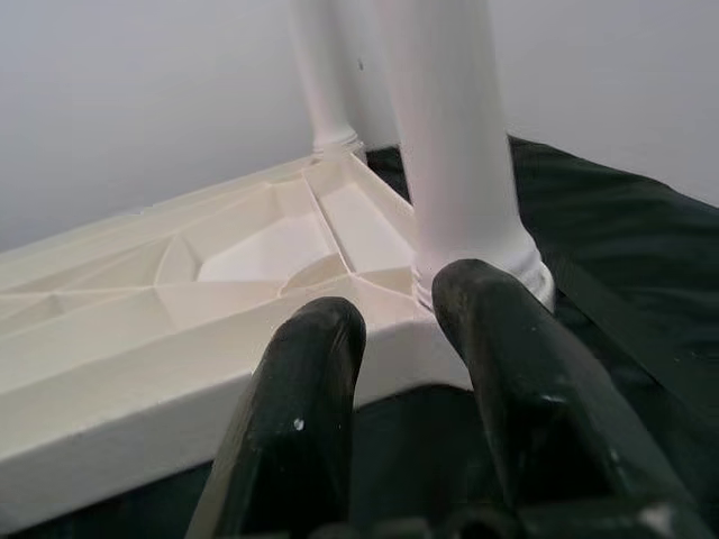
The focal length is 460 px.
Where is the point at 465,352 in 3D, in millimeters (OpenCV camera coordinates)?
(18, 15, 79)

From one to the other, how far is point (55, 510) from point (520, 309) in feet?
0.684

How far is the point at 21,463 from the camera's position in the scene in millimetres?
174

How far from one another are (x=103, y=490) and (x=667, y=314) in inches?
9.92

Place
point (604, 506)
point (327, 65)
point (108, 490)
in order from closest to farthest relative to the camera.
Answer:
point (604, 506) → point (108, 490) → point (327, 65)

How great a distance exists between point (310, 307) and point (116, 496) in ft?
0.523

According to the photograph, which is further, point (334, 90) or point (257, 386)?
point (334, 90)

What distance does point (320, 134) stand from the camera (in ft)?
1.414

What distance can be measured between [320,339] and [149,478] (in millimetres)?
156

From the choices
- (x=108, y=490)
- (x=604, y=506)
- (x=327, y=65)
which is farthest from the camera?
(x=327, y=65)

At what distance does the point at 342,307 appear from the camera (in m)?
0.091

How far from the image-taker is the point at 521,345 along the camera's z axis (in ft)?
0.210

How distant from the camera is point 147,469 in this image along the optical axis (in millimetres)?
183

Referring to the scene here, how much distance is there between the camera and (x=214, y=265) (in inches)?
13.80

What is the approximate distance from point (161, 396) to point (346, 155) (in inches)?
12.01

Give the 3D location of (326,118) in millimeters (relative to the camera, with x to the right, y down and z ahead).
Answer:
(-33, -138, 428)

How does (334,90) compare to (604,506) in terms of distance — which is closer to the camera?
(604,506)

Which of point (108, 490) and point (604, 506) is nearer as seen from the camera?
point (604, 506)

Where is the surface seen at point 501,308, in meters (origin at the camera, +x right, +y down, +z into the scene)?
(0.022, 0.007, 0.072)

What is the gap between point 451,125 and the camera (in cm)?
14.1

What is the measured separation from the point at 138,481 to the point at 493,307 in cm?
17.7

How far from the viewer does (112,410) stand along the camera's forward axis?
0.172 metres

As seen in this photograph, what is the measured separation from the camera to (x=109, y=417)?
0.171 meters
